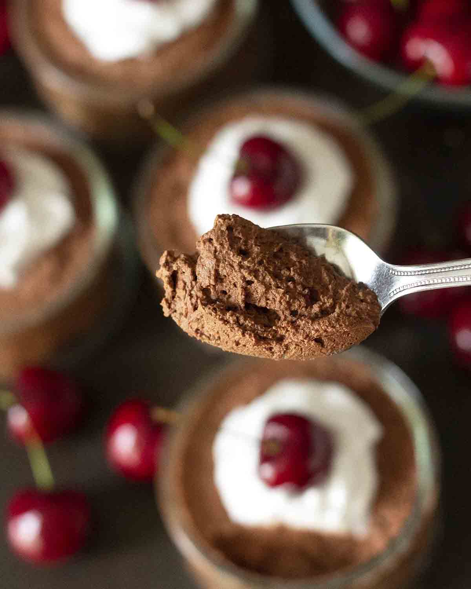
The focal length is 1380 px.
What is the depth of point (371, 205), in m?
0.399
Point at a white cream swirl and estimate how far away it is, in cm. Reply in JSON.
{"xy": [310, 500], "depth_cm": 36.2}
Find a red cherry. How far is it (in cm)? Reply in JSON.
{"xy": [47, 524], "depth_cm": 39.3}
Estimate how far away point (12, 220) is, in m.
0.400
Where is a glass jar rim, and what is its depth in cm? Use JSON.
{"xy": [325, 109], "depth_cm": 41.1}
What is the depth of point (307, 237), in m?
0.308
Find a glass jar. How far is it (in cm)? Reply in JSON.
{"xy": [264, 96], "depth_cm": 41.7}
